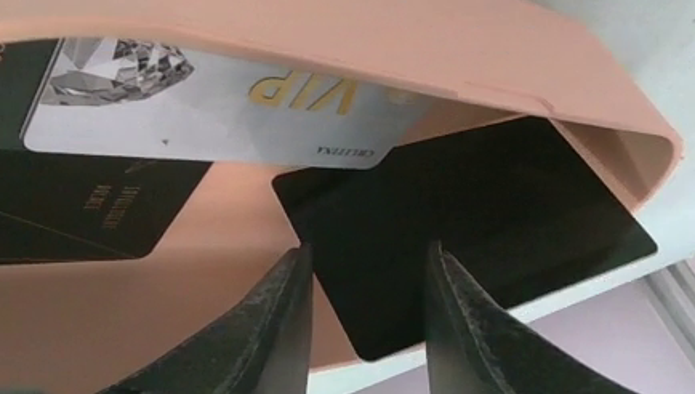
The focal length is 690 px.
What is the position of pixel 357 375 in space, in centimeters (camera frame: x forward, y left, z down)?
(37.4, -0.6, 9.6)

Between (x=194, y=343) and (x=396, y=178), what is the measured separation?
3.54 inches

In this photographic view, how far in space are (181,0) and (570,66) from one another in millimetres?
92

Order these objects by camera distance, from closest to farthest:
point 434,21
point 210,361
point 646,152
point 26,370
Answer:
point 210,361 → point 434,21 → point 26,370 → point 646,152

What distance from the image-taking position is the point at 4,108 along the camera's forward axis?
11.3cm

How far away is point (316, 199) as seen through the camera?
17.1cm

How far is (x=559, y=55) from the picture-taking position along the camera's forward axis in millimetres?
140

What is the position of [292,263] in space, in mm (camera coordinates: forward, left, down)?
(128, 10, 12)

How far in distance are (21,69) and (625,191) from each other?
141mm

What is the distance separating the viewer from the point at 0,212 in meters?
0.134

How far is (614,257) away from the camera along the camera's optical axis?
0.529 ft

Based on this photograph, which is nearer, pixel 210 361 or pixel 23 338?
pixel 210 361

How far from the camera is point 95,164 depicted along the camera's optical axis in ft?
0.437

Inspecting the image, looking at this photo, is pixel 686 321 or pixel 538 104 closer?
pixel 538 104

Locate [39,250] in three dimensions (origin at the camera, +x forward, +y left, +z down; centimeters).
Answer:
(15.0, 6.6, 1.1)

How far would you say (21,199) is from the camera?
0.133 metres

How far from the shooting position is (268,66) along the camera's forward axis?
0.129 metres

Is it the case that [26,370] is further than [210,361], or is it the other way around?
[26,370]

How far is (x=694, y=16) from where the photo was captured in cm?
20.3

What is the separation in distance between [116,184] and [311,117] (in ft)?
0.139

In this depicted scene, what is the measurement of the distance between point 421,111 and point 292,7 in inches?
3.29

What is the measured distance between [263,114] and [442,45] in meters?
0.047

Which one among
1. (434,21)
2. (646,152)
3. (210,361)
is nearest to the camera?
(210,361)
